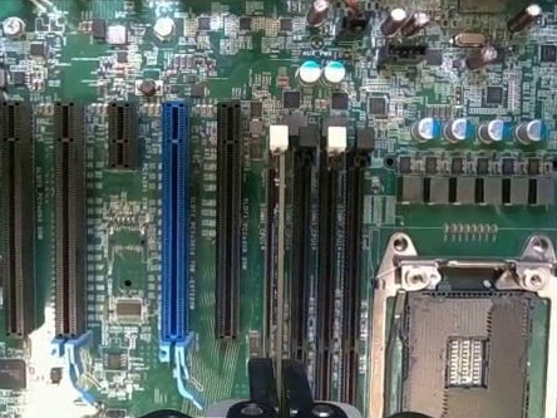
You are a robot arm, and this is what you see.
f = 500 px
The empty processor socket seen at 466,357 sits 7.9 in from the camera.
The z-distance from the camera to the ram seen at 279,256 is 7.4 in.
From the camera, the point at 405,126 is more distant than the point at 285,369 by 2.3 in.
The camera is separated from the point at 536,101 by 8.0 in.
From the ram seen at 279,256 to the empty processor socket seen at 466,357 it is 3.4 in.
